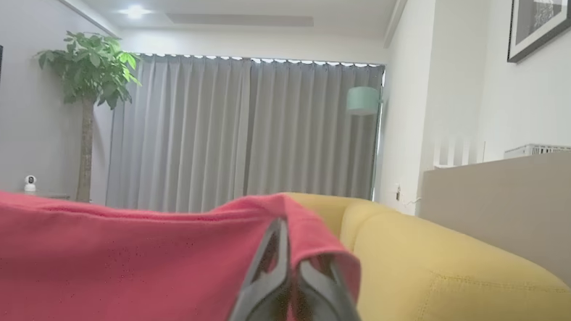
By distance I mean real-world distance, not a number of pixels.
Going straight from pixel (43,30) to pixel (163,6) covers 1.1 m.
The distance between the camera and pixel (528,115) comes out to 1.4 m.
In this photo, of pixel (495,56) and pixel (352,210), the one closer to the camera is pixel (495,56).
Looking at pixel (550,43) and pixel (163,6), the one further back is pixel (163,6).
In this image, the depth of pixel (43,30) is roughly 3.2 m.
